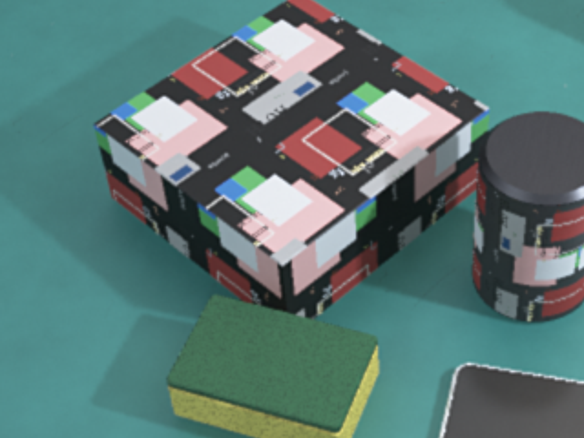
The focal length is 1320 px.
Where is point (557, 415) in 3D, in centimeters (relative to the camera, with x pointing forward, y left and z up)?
(73.5, -14.9, -11.0)

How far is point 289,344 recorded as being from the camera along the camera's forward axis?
75.0 cm

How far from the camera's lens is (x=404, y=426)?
0.747 meters

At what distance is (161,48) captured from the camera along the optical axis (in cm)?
98.7

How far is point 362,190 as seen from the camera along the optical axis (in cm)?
78.1

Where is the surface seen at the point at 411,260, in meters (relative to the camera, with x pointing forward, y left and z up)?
(0.832, -0.075, -0.026)

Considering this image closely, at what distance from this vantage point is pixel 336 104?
833 mm

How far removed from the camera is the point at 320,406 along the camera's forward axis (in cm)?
71.9

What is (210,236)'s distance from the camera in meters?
0.798

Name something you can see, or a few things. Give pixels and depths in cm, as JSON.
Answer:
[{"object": "phone", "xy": [550, 422], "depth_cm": 73.2}]

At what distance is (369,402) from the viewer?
2.492 ft
